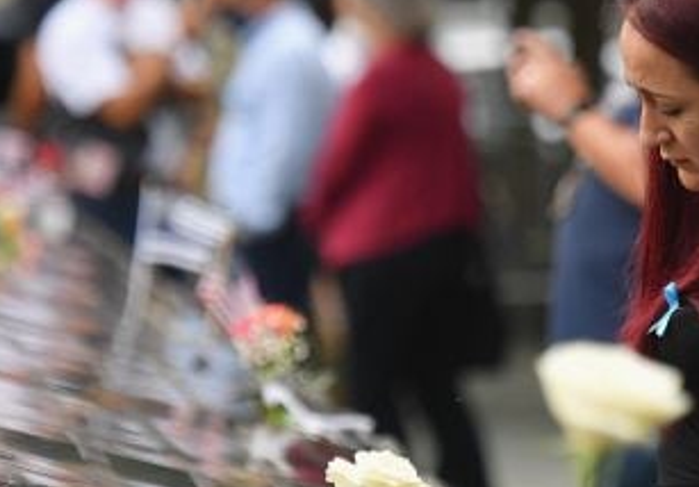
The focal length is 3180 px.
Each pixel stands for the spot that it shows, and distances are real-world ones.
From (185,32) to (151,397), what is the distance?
8623 millimetres

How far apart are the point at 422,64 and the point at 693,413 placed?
262 inches

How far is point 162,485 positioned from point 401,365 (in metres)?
5.42

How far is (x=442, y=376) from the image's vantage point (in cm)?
1066

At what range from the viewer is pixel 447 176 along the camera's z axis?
10703mm

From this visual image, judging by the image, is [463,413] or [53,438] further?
[463,413]

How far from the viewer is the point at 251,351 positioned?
7.06m

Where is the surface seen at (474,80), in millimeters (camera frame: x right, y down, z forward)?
(824, -1072, 20959)

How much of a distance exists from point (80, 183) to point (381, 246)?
304 cm

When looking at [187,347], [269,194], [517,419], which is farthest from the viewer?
[517,419]

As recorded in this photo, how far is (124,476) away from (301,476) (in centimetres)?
47

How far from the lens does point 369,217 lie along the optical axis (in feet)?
34.9

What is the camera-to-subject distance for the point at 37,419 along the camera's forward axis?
5835mm

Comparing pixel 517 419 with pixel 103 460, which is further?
pixel 517 419

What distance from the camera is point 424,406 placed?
10687 mm

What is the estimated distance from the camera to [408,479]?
398 centimetres

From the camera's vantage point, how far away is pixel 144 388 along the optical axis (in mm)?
6895

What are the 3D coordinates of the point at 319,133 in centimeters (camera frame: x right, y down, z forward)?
(-11, -43, 1234)

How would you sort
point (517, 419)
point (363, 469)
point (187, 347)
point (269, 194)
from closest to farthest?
point (363, 469) < point (187, 347) < point (269, 194) < point (517, 419)

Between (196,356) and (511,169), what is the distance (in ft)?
34.3

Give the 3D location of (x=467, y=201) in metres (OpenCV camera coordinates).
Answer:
(0.40, -0.14, 10.77)

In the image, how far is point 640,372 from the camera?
2.97 metres

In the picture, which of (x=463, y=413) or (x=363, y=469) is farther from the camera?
(x=463, y=413)
